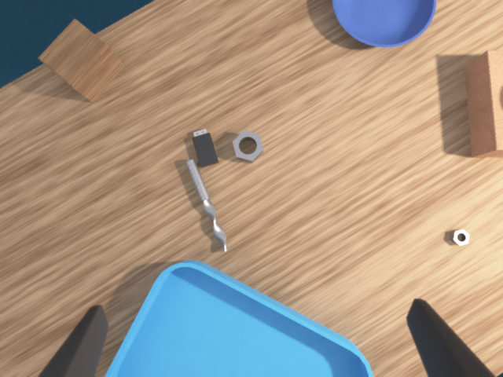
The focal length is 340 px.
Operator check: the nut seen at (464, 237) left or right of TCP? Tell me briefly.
My answer: right.

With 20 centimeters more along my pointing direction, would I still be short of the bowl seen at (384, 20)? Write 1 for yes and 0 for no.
1

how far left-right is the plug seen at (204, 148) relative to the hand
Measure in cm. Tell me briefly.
From here, 5 centimeters to the left.

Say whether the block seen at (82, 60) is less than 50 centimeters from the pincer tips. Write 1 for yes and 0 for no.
1

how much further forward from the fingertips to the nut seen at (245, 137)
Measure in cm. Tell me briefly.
About 30 centimeters.

